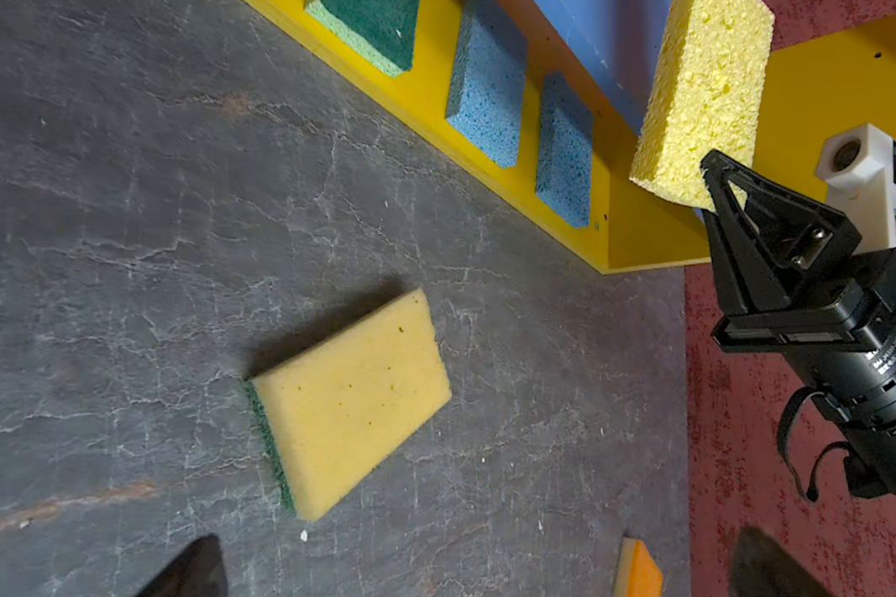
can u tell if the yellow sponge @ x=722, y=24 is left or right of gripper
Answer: Looks like right.
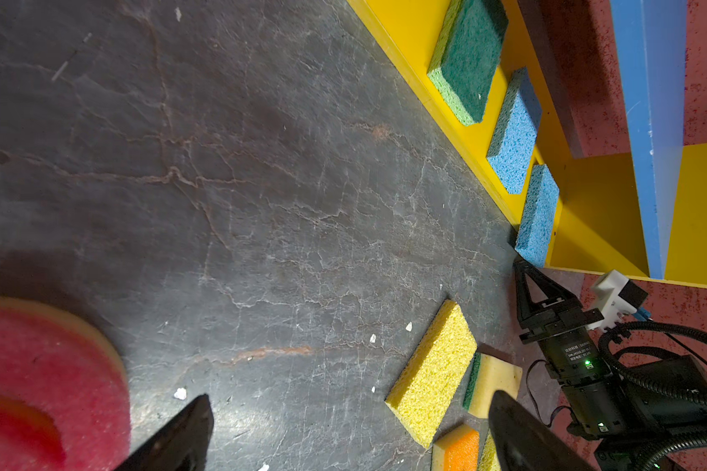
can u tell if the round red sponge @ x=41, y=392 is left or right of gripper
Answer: Looks like left.
